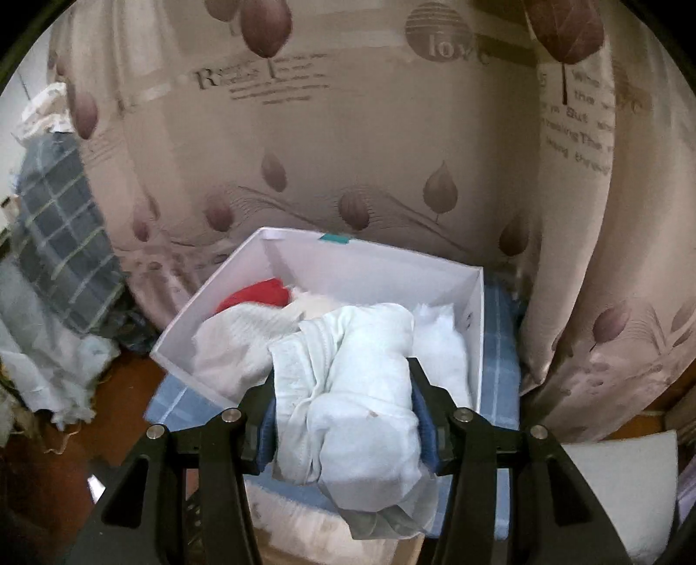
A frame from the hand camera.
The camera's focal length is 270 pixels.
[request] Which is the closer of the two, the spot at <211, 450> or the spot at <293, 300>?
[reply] The spot at <211, 450> is in front.
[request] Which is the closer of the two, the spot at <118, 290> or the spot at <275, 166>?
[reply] The spot at <275, 166> is in front.
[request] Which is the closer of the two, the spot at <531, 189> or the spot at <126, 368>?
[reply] The spot at <531, 189> is in front.
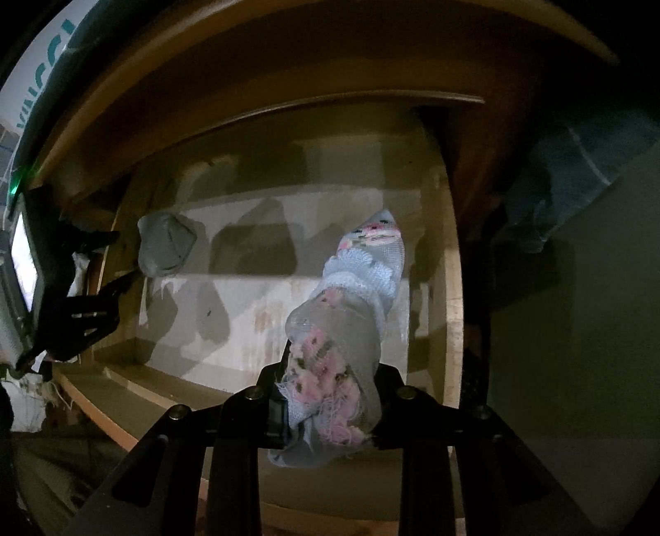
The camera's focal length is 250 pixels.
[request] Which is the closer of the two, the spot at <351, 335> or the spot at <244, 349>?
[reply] The spot at <351, 335> is in front.
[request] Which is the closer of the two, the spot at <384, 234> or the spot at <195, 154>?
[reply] The spot at <384, 234> is in front.
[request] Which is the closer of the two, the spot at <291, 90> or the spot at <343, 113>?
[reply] The spot at <291, 90> is in front.
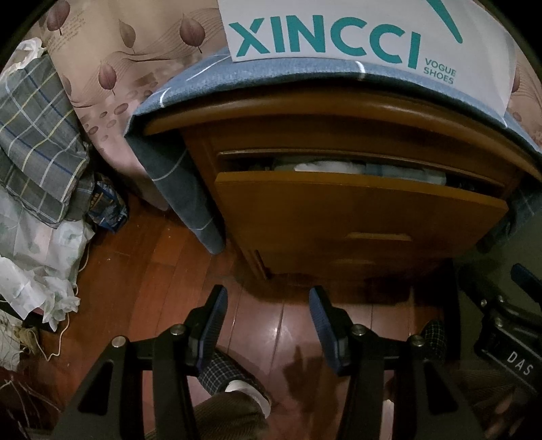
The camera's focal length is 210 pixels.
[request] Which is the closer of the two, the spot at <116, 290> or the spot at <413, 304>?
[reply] The spot at <413, 304> is in front.
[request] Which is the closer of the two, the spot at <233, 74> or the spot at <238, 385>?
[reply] The spot at <233, 74> is in front.
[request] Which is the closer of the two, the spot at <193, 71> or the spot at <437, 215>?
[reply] The spot at <193, 71> is in front.
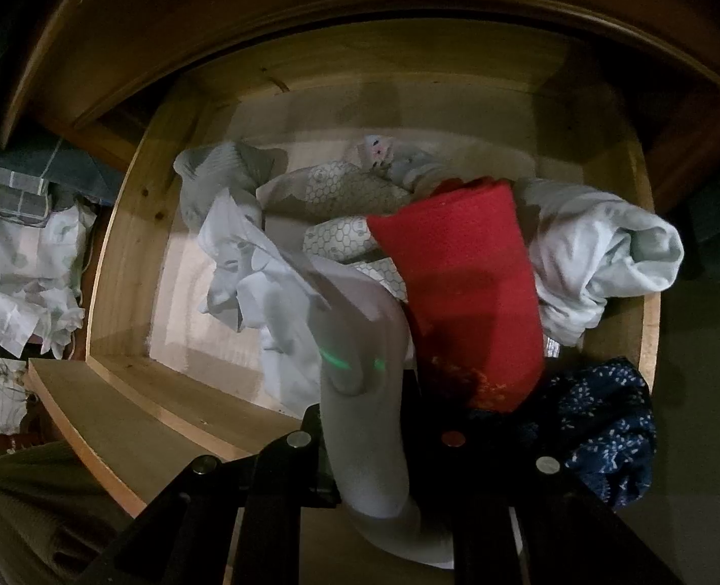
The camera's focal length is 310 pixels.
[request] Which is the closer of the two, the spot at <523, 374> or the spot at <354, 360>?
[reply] The spot at <354, 360> is in front.
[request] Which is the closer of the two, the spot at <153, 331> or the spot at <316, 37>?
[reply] The spot at <316, 37> is in front.
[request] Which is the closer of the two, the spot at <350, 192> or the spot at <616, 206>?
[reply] The spot at <616, 206> is in front.
